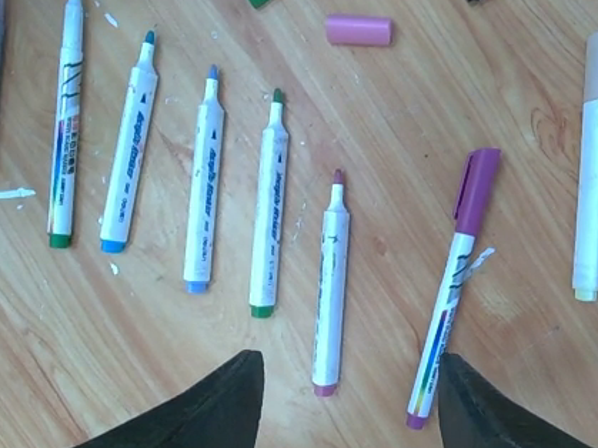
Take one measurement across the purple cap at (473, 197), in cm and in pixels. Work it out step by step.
Physical size ≈ 4.0 cm
Edges: (465, 232), (486, 148)
Size in the image = sqrt((486 - 465)^2 + (232 - 148)^2) = 87 px
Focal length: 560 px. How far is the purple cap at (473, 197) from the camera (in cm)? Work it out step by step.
Distance = focal length * physical size / size in the image = 560 * 4.0 / 87 = 25.7 cm
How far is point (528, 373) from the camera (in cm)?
27.9
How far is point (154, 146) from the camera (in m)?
0.283
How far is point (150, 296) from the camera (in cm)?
29.2
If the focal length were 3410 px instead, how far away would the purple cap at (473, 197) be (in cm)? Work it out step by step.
Distance = focal length * physical size / size in the image = 3410 * 4.0 / 87 = 156.8 cm
